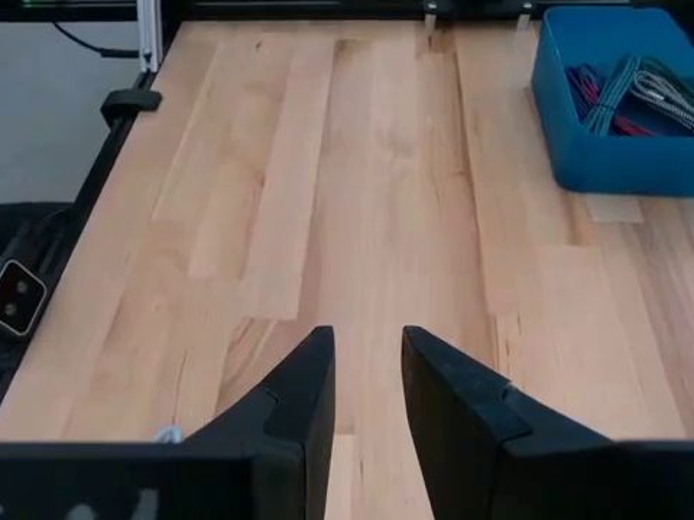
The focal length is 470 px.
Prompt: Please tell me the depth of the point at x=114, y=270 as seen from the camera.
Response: Close to 36.8 cm.

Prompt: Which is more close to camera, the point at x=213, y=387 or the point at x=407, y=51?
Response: Should be the point at x=213, y=387.

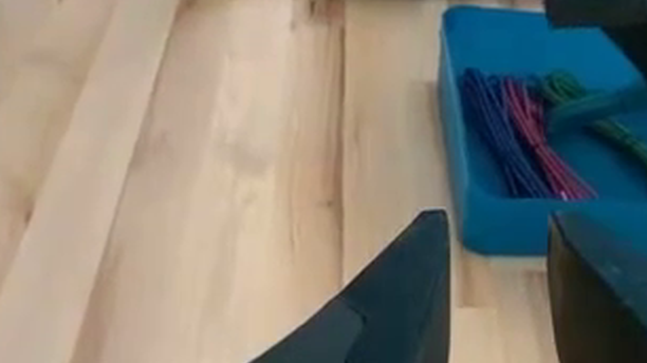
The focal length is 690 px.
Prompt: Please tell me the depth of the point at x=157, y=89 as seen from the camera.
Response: Close to 52.0 cm.

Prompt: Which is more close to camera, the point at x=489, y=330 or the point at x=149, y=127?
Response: Should be the point at x=489, y=330.

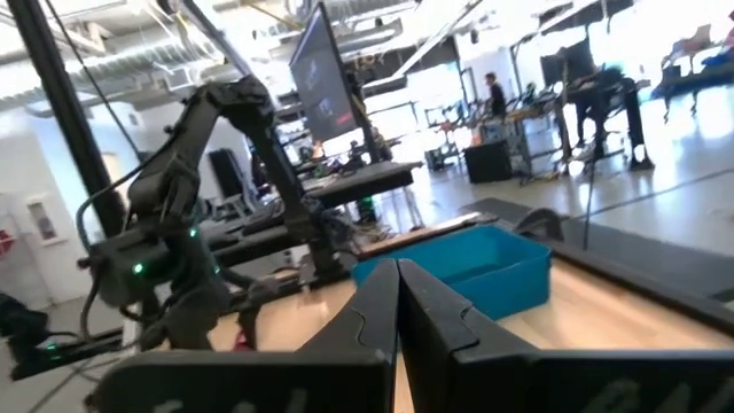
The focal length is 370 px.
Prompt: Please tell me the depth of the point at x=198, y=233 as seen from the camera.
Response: Close to 48.4 cm.

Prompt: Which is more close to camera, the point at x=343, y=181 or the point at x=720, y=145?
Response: Should be the point at x=343, y=181.

